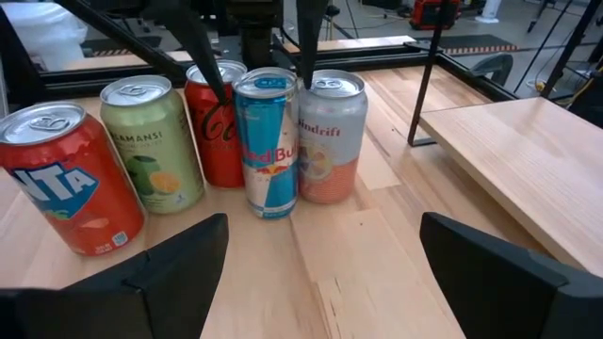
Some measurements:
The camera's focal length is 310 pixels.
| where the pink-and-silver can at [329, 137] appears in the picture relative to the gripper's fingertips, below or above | above |
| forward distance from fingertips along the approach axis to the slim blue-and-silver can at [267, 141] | 14.3 cm |
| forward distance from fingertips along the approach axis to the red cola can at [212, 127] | 17.9 cm |
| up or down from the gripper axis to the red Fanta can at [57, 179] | down |
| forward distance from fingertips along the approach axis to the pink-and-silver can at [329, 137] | 16.3 cm |
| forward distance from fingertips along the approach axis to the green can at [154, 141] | 14.6 cm |
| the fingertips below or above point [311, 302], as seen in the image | above |
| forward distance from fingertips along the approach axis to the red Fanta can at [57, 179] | 9.6 cm |
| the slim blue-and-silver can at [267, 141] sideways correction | 3.7 cm left |
